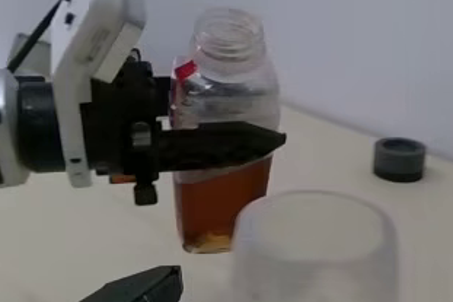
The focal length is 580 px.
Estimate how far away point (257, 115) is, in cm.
32.1
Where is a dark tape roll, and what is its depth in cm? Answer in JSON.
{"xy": [399, 158], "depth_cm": 67.4}
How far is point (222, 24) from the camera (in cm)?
30.9
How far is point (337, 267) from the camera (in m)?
0.208
